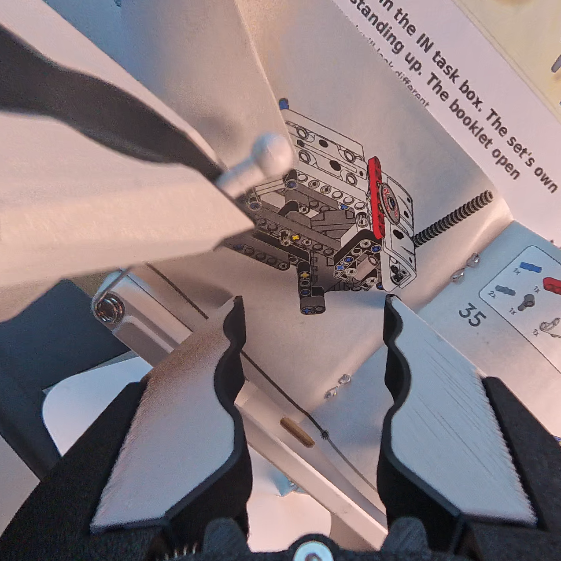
closer to camera (pixel (374,400) vs pixel (533,477)) ... Pixel (533,477).
est. distance pixel (168,68) to pixel (320,509) ... 34 cm.
farther one between pixel (168,68) and pixel (320,509) ... Pixel (320,509).
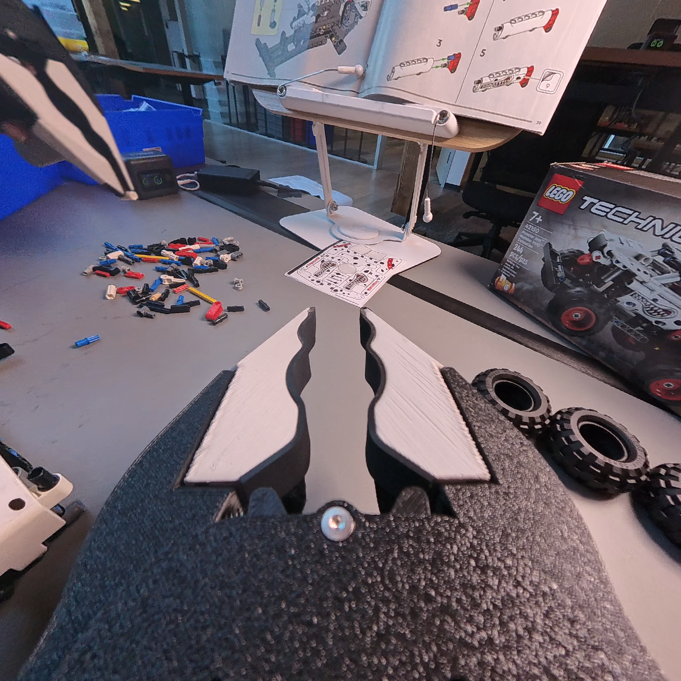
closer to camera (pixel (14,258) vs the set box at (604,265)) ... The set box at (604,265).
est. distance the instruction booklet at (413,47) to pixel (342,228) ... 21 cm.
farther one between the instruction booklet at (413,47) and pixel (251,494) ... The instruction booklet at (413,47).
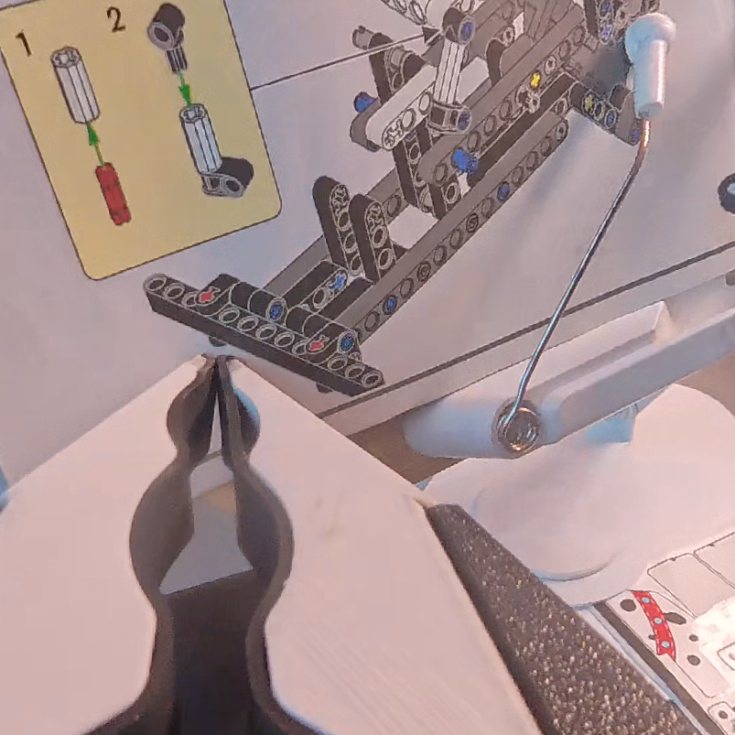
closer to camera (pixel (91,378) vs pixel (434,282)) ... Pixel (91,378).
est. distance pixel (91,378) to pixel (487,414) ... 8 cm.
farther one between pixel (638,325) and pixel (254,27) ... Pixel (638,325).
